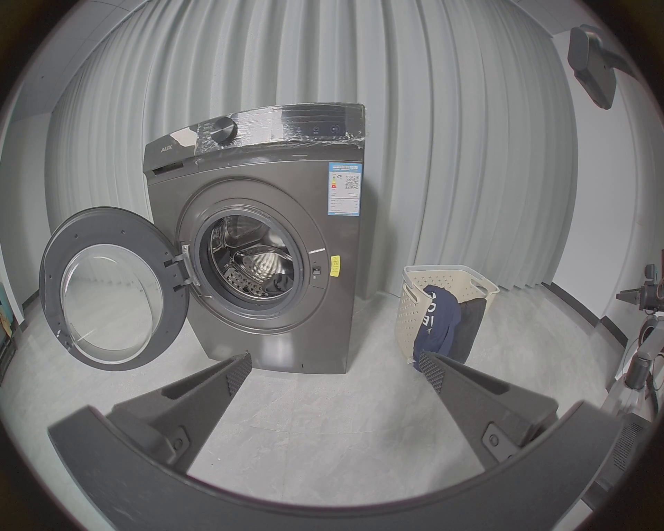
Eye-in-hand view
greater camera distance (the surface at (349, 295), the drum at (251, 260)) - the drum at (251, 260)
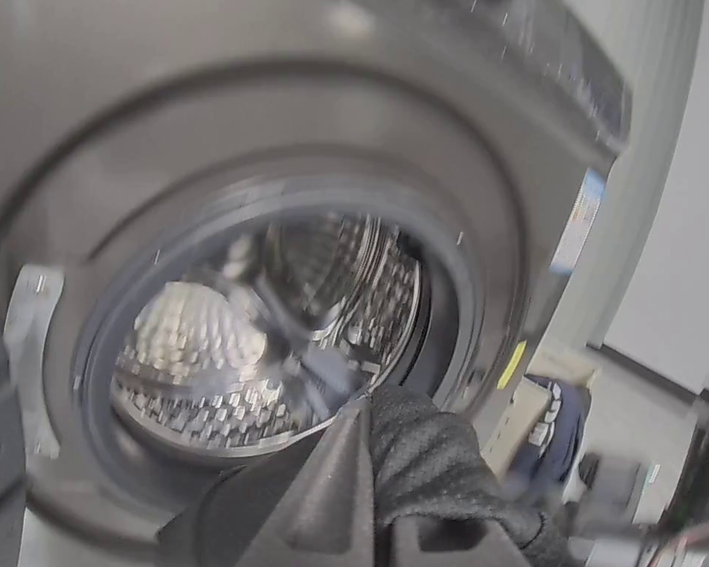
greater camera distance (the surface at (326, 203), the surface at (104, 285)) - the surface at (326, 203)
